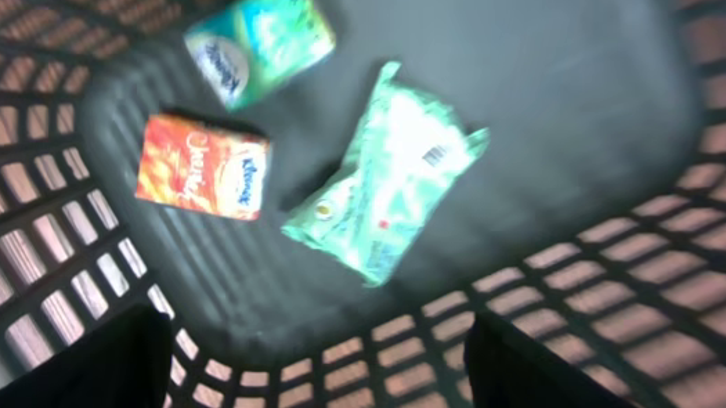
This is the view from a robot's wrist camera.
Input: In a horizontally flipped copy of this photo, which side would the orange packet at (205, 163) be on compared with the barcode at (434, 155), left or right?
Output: Right.
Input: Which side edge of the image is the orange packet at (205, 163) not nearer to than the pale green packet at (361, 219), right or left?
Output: Right.
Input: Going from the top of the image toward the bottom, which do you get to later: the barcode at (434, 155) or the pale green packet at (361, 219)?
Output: The pale green packet.
